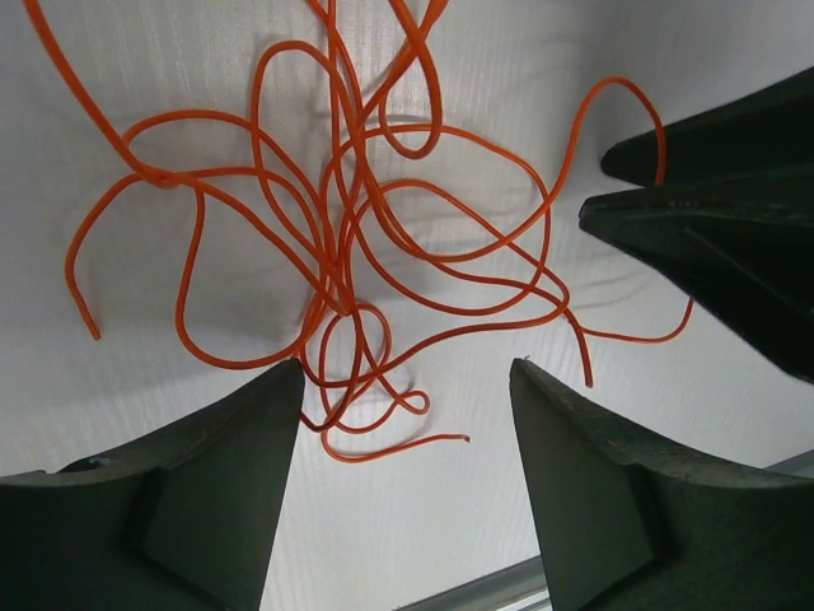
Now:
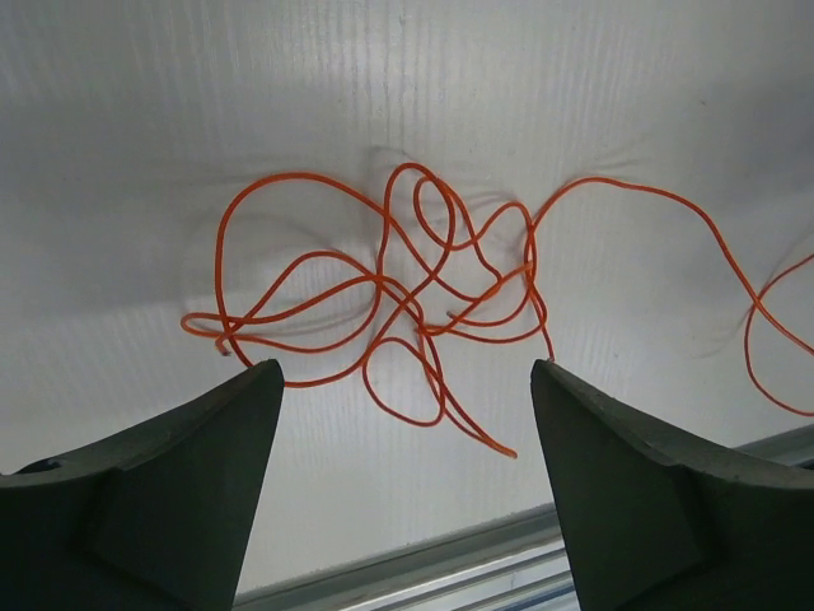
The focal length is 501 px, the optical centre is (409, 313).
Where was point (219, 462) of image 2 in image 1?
on the gripper
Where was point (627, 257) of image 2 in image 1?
hidden
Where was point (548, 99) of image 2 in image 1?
hidden
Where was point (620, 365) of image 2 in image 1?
[697, 397]
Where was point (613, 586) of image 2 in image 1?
on the gripper
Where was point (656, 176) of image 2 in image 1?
hidden
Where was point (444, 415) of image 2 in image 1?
hidden
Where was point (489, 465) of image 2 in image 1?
hidden
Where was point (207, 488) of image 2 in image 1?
on the gripper
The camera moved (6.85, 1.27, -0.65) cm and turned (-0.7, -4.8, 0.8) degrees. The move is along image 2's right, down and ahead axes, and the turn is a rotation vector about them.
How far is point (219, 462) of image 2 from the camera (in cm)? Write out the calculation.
In image 1: it moves with the camera, so can't triangulate
Depth ≈ 10.3 cm
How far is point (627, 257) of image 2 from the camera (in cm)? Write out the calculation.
In image 1: hidden, so can't triangulate
Depth ≈ 22.8 cm
